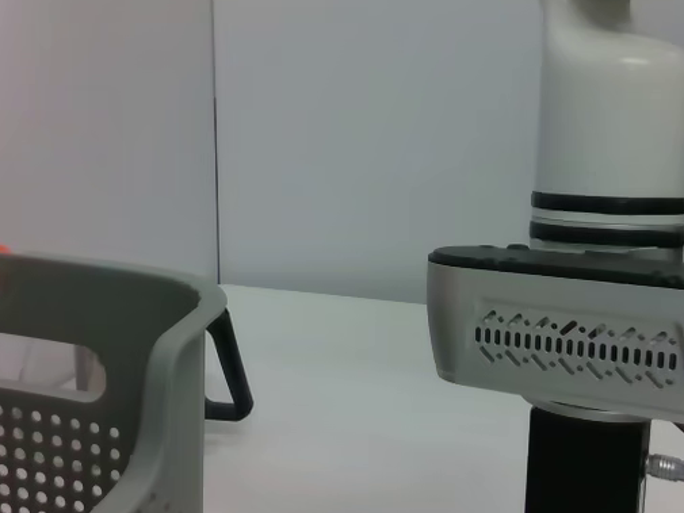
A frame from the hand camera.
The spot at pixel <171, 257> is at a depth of 85 cm.
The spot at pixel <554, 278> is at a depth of 27 cm.
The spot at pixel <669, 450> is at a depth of 59 cm.
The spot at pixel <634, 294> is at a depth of 26 cm.
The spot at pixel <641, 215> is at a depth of 29 cm.
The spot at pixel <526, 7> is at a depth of 84 cm.
